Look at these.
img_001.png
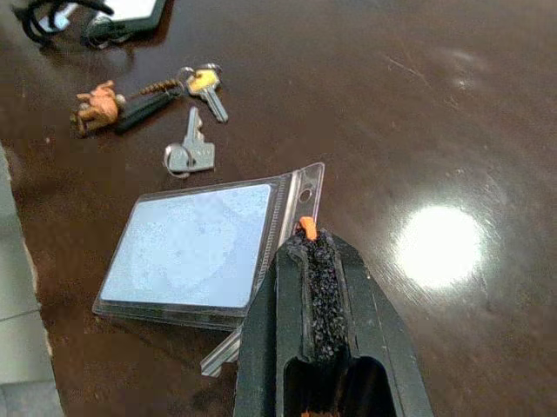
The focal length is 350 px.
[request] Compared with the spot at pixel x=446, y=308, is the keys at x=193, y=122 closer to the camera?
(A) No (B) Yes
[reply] A
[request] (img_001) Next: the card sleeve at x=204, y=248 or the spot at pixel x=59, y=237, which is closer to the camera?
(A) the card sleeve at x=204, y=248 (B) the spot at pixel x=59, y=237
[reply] A
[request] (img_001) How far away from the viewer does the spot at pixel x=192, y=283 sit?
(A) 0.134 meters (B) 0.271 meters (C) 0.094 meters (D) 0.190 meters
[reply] A
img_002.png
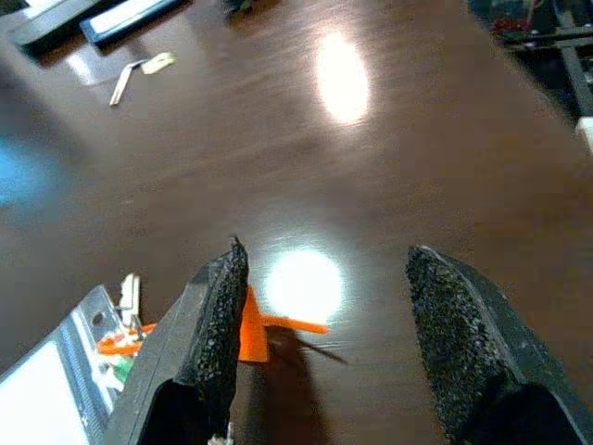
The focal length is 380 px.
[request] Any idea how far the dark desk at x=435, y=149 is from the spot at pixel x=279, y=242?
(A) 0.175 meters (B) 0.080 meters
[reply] B
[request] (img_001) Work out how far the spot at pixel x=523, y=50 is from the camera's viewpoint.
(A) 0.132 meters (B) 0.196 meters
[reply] B
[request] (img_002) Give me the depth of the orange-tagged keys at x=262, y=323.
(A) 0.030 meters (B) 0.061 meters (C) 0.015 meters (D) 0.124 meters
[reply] D
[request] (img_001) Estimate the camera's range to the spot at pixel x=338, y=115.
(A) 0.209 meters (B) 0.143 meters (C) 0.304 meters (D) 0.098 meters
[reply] A
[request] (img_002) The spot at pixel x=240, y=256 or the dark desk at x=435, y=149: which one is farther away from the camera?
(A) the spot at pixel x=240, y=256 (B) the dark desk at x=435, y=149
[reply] B
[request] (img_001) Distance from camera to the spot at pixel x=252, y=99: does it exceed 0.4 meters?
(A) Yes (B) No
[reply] B
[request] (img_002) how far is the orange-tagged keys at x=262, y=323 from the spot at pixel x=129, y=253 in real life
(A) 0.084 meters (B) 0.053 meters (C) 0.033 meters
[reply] A
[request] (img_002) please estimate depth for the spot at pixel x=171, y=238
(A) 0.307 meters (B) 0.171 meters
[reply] B
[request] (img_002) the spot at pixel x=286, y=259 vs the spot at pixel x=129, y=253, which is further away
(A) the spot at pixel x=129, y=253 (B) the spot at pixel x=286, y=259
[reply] A
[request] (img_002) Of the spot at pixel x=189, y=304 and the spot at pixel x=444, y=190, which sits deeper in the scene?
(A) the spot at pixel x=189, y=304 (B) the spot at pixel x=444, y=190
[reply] B
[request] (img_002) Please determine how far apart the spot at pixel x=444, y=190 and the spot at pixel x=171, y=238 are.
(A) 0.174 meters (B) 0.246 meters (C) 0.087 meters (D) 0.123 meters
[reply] D
